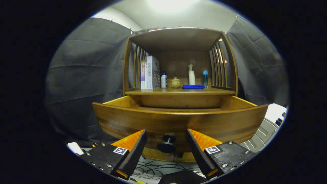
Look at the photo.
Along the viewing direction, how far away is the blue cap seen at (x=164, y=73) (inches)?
22.0 in
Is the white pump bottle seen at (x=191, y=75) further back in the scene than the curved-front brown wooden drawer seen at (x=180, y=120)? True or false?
true
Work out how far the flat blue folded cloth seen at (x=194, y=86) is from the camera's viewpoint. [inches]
19.2 in
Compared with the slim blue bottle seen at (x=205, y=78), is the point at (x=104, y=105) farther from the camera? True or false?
false
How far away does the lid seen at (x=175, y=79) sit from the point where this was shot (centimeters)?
57.1 cm
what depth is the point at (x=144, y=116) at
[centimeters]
16.4 cm
